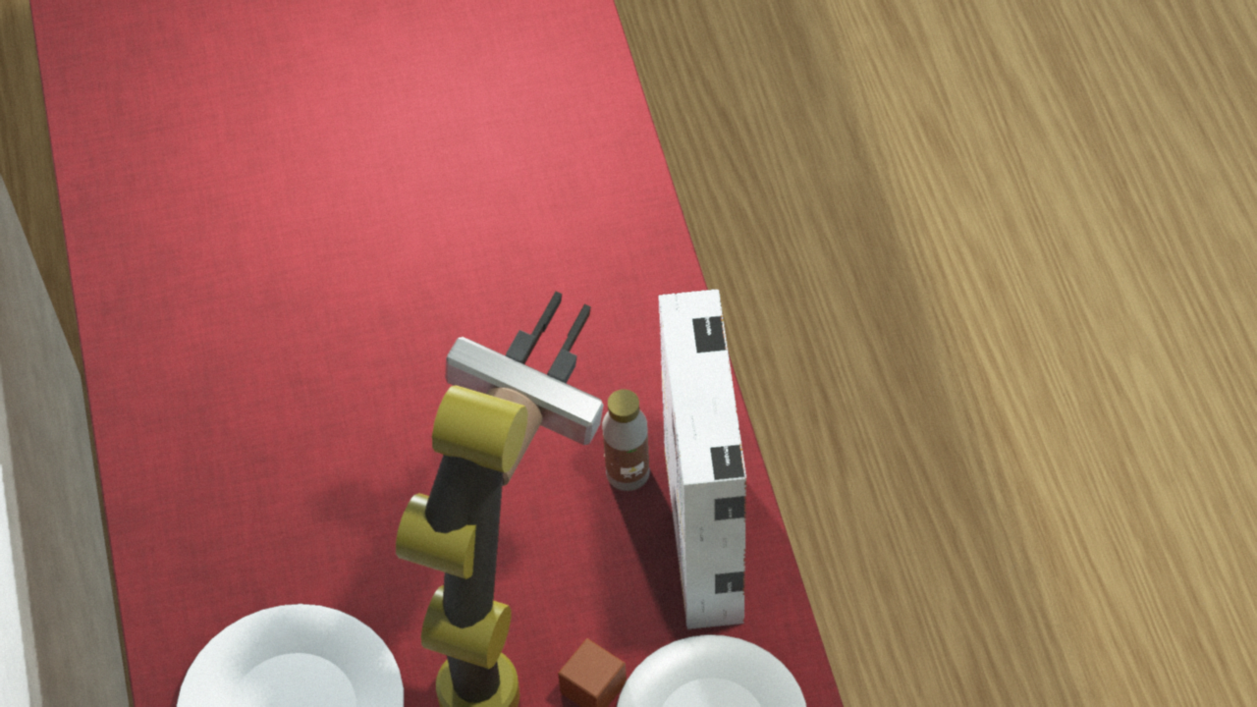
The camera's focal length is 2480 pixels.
What is the Euclidean distance between the bottle at [626, 442] and the cube at [592, 677]?
23 cm

Tell me which of the bottle at [626, 442] and pixel [938, 392] sits nearer to the lens.
the bottle at [626, 442]

Distance of the cube at [592, 677] from the lens?
228 cm

Depth to the box at [703, 459], please.
214 cm

In terms of depth, which comes first from the camera: pixel [127, 701] or pixel [686, 678]?
pixel [686, 678]

